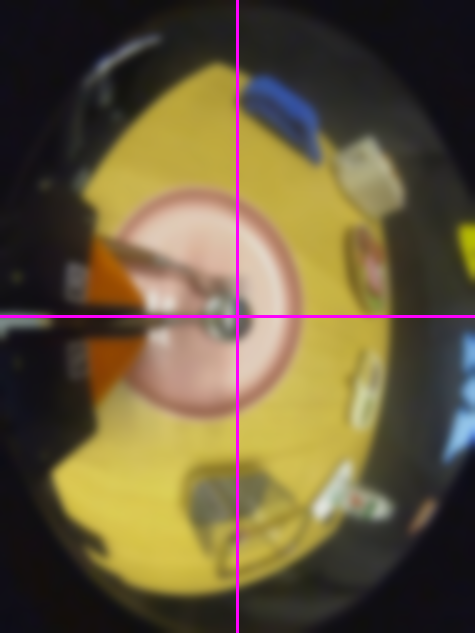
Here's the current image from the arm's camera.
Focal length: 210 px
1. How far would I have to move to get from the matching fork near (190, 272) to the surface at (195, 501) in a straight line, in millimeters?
It comes to 203 mm.
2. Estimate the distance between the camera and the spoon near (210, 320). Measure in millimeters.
The spoon near (210, 320) sits about 175 mm away.
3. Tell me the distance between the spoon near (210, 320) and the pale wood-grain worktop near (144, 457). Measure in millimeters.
The distance is about 142 mm.
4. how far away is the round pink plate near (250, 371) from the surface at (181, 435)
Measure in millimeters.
approx 95 mm
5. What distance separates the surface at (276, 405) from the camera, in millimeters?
That's 225 mm.
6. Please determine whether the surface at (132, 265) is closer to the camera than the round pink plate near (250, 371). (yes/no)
Yes
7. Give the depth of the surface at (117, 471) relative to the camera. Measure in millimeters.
Approximately 119 mm.
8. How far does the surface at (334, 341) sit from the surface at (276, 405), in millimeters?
That's roughly 151 mm.
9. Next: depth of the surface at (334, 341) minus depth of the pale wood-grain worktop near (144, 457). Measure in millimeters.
Around 154 mm deeper.
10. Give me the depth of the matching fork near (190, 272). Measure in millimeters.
I'd estimate 169 mm.
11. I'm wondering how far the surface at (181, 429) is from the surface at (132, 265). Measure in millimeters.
Roughly 147 mm in a straight line.
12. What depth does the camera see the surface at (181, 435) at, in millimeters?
Approximately 162 mm.
